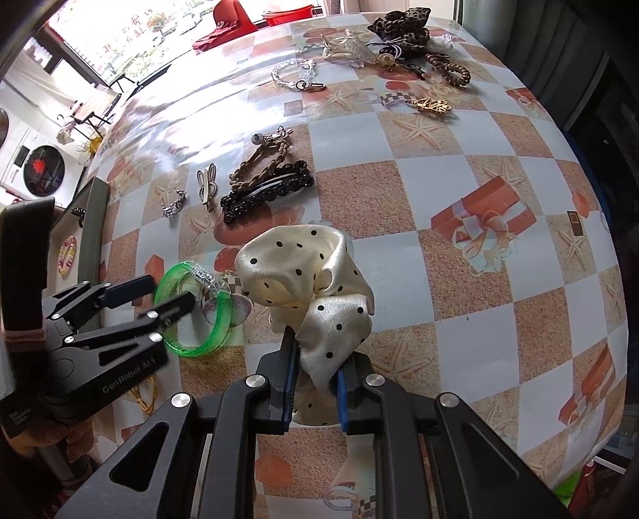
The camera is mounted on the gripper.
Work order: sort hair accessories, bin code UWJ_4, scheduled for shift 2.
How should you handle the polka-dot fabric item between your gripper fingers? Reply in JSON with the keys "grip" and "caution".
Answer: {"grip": "close gently on the gathered fabric", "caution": "avoid snagging or pulling the soft cloth"}
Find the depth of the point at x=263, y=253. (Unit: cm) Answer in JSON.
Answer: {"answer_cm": 9.8}
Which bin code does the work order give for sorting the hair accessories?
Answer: The bin code is UWJ_4.
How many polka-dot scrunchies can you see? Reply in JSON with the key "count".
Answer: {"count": 1}
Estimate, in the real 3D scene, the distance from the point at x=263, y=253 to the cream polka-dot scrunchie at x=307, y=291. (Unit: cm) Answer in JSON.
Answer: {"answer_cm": 2.4}
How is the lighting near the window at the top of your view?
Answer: Very bright, partly washed out
